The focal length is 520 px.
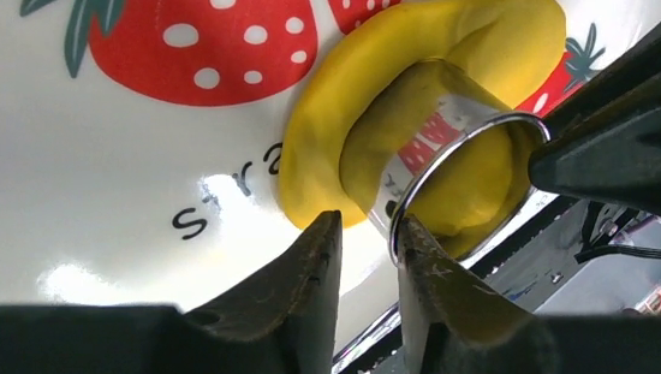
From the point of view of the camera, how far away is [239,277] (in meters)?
0.170

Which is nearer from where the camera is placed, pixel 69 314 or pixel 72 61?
pixel 69 314

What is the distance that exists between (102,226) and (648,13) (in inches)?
9.53

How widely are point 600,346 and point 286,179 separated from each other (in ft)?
0.401

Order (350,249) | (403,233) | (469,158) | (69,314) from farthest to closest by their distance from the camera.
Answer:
(350,249) → (469,158) → (403,233) → (69,314)

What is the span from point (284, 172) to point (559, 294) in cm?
34.6

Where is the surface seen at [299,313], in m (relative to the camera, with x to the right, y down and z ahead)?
(-0.004, 0.018, 0.078)

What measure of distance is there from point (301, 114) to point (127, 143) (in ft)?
0.143

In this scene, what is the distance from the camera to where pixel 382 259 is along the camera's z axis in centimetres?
21.5

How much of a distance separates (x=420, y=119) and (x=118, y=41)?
0.258 ft

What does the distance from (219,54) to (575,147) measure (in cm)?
9.5

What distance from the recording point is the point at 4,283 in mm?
124

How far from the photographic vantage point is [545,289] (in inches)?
15.01

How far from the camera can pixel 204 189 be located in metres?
0.140

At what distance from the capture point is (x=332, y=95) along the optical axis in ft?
0.456

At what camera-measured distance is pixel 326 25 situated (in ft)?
0.427

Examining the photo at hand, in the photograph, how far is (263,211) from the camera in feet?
0.519

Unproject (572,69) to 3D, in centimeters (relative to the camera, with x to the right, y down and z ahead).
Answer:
(10.6, -5.2, 21.6)

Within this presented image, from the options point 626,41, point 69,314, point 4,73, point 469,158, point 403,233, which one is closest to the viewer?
point 69,314

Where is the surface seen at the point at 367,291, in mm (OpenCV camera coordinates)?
(16, 45, 224)

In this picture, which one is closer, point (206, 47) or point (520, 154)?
point (206, 47)

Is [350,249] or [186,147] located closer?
[186,147]

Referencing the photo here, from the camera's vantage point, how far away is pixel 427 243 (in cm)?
11.3
